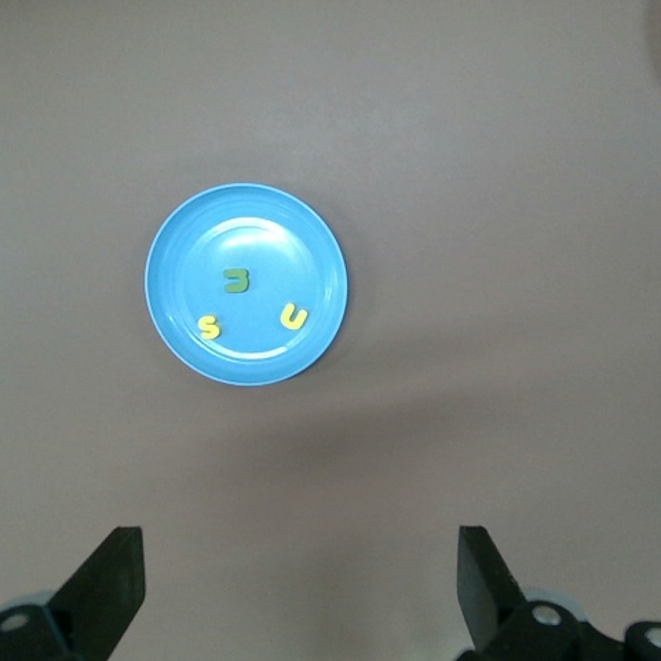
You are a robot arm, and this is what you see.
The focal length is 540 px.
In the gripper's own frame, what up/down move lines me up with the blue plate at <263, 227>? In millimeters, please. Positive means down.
-137
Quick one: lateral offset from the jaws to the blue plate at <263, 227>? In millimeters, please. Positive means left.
+62
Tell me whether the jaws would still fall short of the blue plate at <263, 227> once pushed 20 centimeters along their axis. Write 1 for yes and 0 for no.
1
